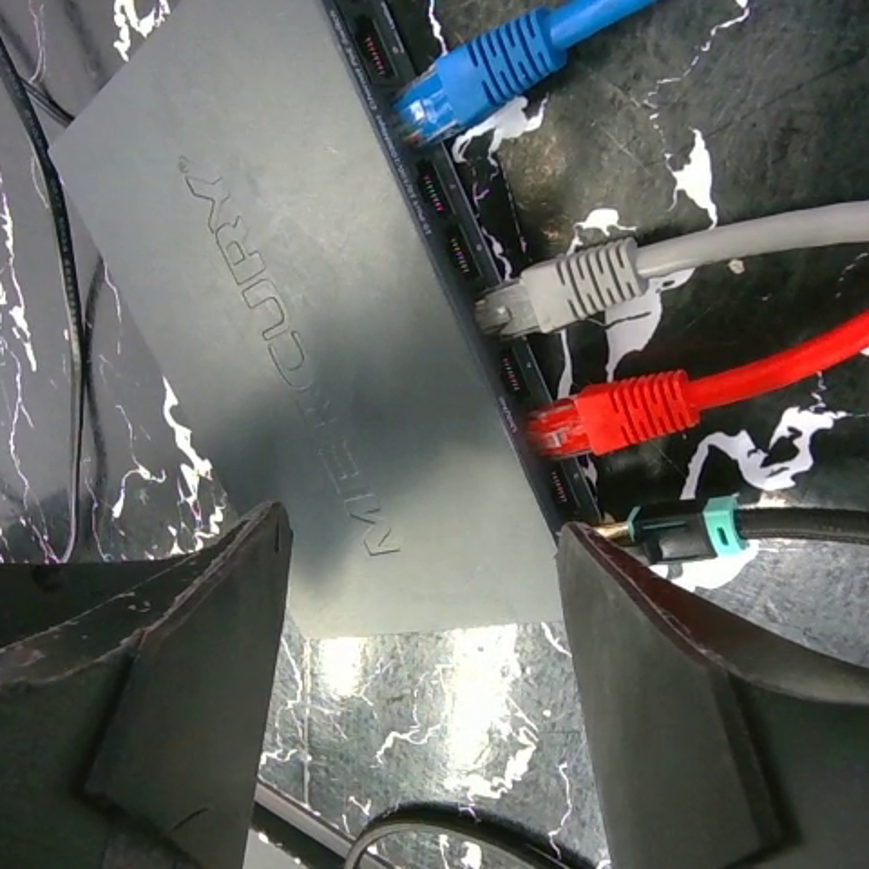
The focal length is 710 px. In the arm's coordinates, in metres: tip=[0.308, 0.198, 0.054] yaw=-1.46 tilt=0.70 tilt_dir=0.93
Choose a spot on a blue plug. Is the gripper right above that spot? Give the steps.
Blue plug: at (487, 71)
Going straight down, the gripper lands at: (461, 497)
Error right in the picture ≈ 0.001 m
Error up in the picture ≈ 0.088 m
Picture right, in the arm's axes = (cos(yaw), sin(yaw)) = (cos(-1.46), sin(-1.46)) = (0.111, -0.994)
Picture up, in the arm's axes = (-sin(yaw), cos(yaw)) = (0.994, 0.111)
Move = error right · picture right + error up · picture up = 0.001 · (0.111, -0.994) + 0.088 · (0.994, 0.111) = (0.088, 0.009) m
Target = tip + move = (0.308, 0.198) + (0.088, 0.009) = (0.396, 0.207) m
Distance to move = √(0.088² + 0.009²) = 0.088 m
Lined up (within 0.02 m)? 0.088 ≥ 0.02, so no
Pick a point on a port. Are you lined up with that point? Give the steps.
Port: at (372, 49)
Going straight down, the gripper lands at: (461, 497)
Error right in the picture ≈ -0.025 m
Error up in the picture ≈ 0.093 m
Picture right, in the arm's axes = (cos(yaw), sin(yaw)) = (cos(-1.46), sin(-1.46)) = (0.111, -0.994)
Picture up, in the arm's axes = (-sin(yaw), cos(yaw)) = (0.994, 0.111)
Move = error right · picture right + error up · picture up = -0.025 · (0.111, -0.994) + 0.093 · (0.994, 0.111) = (0.090, 0.035) m
Target = tip + move = (0.308, 0.198) + (0.090, 0.035) = (0.398, 0.233) m
Distance to move = √(0.090² + 0.035²) = 0.097 m
Lined up (within 0.02 m)? 0.097 ≥ 0.02, so no
